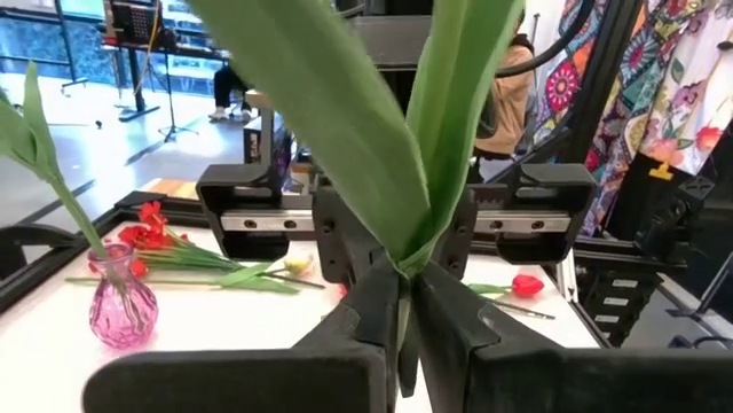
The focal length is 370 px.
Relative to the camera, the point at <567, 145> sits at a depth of 58.1 cm.
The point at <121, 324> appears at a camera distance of 37.7 cm.
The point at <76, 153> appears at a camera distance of 294.2 cm.
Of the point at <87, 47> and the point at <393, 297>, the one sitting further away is the point at <87, 47>.
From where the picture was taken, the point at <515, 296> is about 55.5 cm away.
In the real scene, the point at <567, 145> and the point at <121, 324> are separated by 64.0 cm, point to point.
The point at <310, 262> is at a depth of 54.3 cm.
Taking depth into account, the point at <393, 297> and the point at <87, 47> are 517.1 cm apart.
